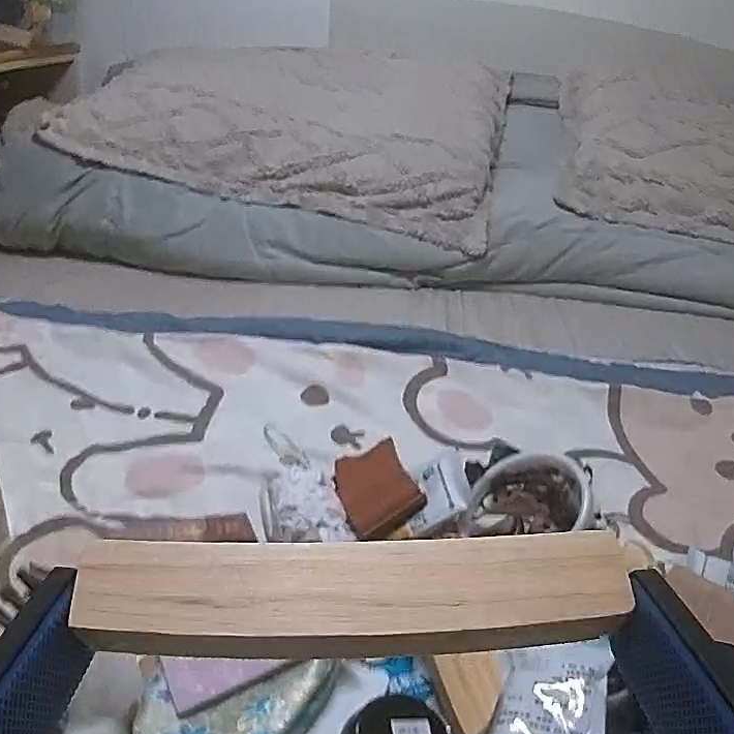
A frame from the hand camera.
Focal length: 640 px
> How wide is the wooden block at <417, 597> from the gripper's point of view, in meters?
0.019 meters
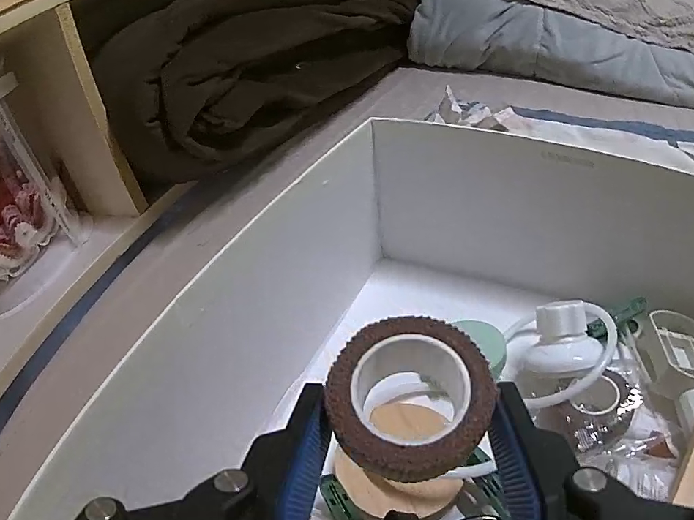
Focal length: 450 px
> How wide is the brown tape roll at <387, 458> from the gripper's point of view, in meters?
0.040 meters
